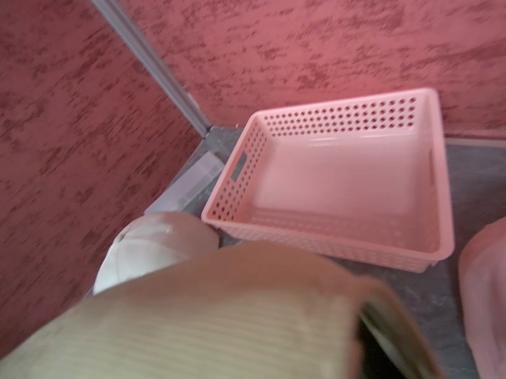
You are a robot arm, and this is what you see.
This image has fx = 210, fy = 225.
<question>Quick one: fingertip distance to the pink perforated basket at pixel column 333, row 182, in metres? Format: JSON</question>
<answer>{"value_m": 0.314}</answer>
